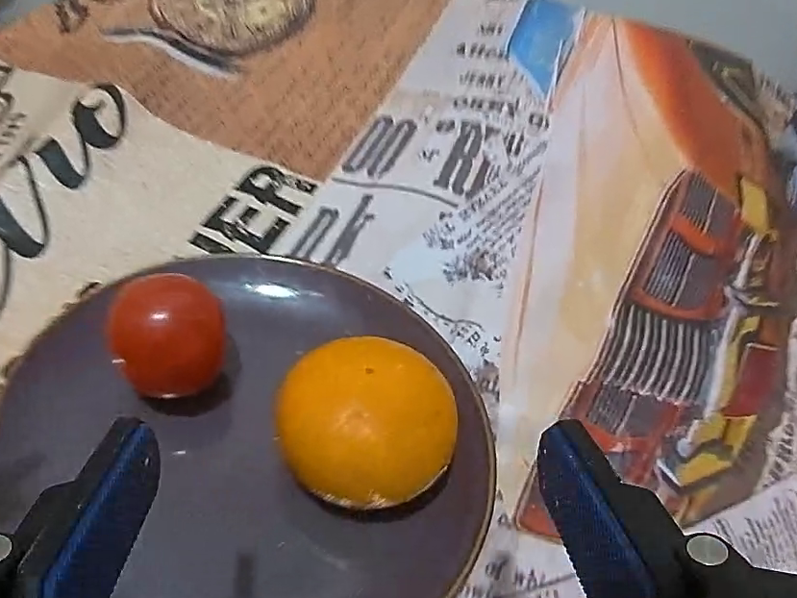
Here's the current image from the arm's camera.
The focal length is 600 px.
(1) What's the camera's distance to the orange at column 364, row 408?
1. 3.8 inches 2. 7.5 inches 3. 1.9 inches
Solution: 2
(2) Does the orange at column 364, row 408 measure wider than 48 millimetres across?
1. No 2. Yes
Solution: 2
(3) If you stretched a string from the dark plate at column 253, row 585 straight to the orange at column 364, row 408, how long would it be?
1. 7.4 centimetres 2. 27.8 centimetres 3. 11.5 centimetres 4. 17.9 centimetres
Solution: 1
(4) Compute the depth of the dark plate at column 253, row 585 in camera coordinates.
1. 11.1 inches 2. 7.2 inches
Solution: 2
